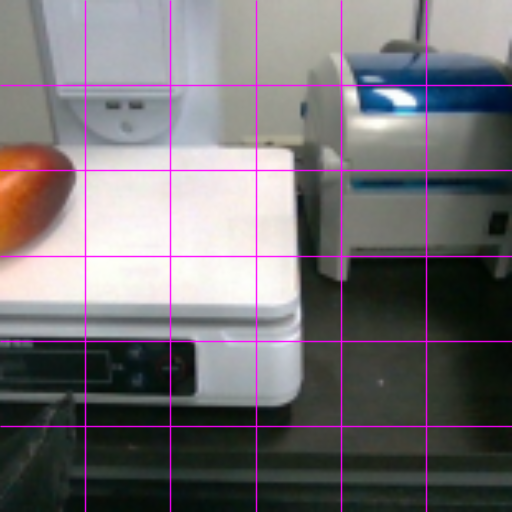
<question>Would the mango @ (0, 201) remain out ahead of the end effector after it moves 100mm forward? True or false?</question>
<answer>true</answer>
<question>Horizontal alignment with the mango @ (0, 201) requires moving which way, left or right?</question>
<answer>left</answer>
